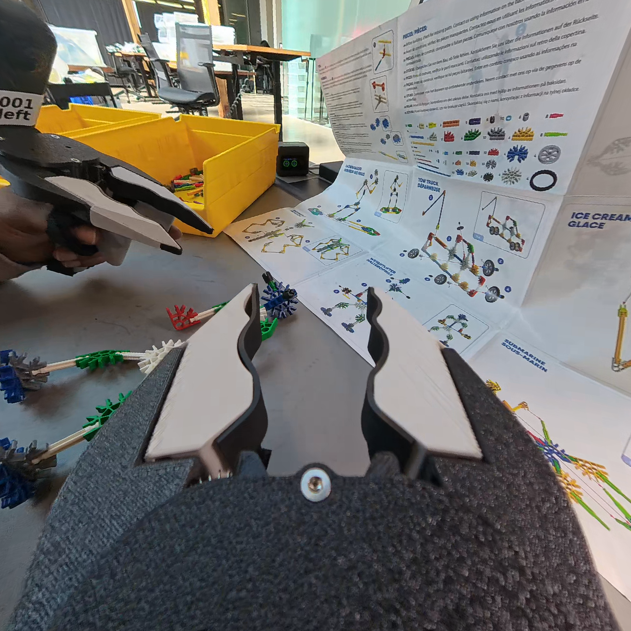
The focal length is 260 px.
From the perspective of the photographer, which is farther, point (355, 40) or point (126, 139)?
point (126, 139)

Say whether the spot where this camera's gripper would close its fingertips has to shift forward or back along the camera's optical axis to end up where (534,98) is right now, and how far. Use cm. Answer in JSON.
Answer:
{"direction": "forward", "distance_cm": 5.0}

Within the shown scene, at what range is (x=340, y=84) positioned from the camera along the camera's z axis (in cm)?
37.2

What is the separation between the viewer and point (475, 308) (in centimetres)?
29.8

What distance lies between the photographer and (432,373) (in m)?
0.082

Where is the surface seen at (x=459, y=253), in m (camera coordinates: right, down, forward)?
(0.176, -0.075, 0.324)

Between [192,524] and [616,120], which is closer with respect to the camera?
[192,524]

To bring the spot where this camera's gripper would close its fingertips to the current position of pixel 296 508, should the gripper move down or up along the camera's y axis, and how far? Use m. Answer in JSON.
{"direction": "down", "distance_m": 0.050}

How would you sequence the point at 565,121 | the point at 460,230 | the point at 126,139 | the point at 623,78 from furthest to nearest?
the point at 126,139
the point at 460,230
the point at 565,121
the point at 623,78

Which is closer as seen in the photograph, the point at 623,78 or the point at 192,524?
the point at 192,524

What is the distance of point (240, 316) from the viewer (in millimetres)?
107

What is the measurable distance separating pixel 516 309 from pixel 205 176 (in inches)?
15.05

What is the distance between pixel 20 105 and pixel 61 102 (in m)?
2.570

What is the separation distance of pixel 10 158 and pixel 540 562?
33.8 centimetres

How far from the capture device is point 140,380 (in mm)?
214

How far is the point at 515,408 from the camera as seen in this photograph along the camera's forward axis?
213 millimetres

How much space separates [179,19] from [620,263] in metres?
5.550

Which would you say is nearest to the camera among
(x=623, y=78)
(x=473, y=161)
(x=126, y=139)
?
(x=623, y=78)

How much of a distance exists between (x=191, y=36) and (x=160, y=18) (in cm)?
172.2

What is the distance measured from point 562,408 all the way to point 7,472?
1.220 feet

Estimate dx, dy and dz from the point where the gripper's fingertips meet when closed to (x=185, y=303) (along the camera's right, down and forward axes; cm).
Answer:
(-13.9, 0.2, 12.9)

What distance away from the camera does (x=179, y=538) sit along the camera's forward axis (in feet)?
0.147

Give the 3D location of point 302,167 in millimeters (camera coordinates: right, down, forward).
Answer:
(-29, -336, 601)

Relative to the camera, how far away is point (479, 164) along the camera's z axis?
0.855 feet

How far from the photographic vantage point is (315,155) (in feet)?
11.174

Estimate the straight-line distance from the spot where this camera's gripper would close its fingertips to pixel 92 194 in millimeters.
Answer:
198

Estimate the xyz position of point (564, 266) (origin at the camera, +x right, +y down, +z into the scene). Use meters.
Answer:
(0.218, -0.043, 0.232)
